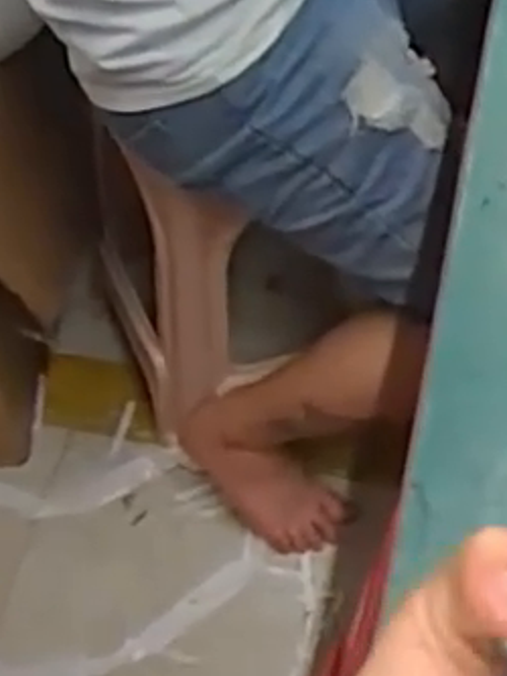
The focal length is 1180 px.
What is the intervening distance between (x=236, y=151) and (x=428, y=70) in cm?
19.2

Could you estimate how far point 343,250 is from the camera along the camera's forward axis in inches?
42.05

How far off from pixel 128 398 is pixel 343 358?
0.408 metres

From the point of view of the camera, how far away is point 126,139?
3.547ft

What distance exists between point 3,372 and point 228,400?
24.8 centimetres

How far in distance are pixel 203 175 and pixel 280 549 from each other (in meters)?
0.501

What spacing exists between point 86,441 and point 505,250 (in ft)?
2.912

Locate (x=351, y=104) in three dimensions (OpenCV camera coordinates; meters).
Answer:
(0.083, -0.196, 0.981)

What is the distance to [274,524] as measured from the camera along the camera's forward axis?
1.350m

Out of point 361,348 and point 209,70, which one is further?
point 361,348

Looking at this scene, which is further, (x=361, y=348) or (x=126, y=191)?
(x=126, y=191)

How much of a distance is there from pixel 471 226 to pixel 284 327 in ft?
3.191

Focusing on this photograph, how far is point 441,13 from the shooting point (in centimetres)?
115.7

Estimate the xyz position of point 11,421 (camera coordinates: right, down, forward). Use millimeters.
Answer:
(-289, 99, 1422)

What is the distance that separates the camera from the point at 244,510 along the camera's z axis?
135.8cm

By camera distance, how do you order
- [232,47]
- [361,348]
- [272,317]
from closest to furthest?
[232,47], [361,348], [272,317]

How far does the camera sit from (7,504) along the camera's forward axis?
140.7 centimetres

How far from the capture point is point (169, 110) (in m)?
1.034

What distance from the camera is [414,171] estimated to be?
3.348 ft

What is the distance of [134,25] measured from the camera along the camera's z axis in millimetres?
976

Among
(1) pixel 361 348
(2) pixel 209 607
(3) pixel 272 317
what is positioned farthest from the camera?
(3) pixel 272 317

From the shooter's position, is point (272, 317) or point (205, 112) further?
point (272, 317)

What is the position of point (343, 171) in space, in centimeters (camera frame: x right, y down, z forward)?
(7.8, -14.4, 101.3)
